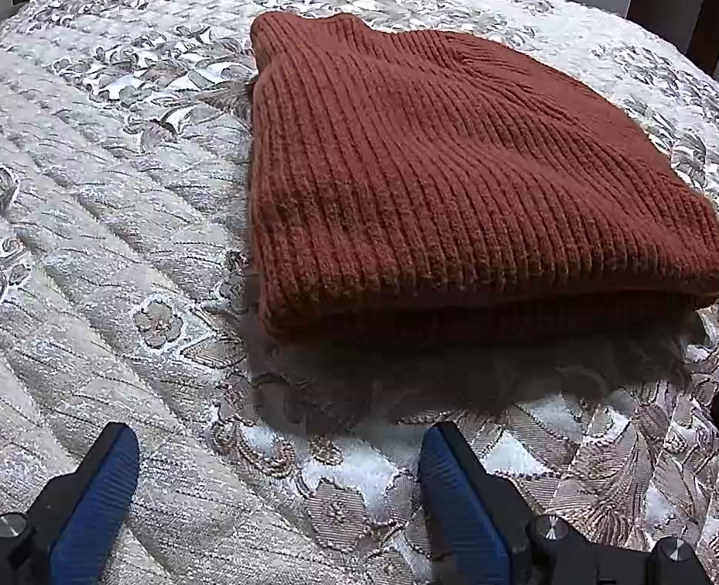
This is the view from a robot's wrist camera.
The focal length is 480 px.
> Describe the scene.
A folded, ribbed knit item that looks like a beanie lies on a shiny, quilted fabric with a floral pattern in silvery and beige tones. Two dark gripper fingers with blue ribbed pads reach in from the bottom of the view.
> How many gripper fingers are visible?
Two
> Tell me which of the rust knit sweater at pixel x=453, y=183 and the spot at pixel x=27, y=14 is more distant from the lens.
The spot at pixel x=27, y=14 is the more distant one.
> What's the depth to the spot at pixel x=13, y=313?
Estimated at 13.2 centimeters.
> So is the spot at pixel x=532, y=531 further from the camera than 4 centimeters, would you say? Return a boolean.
true
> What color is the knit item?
Rusty reddish-brown
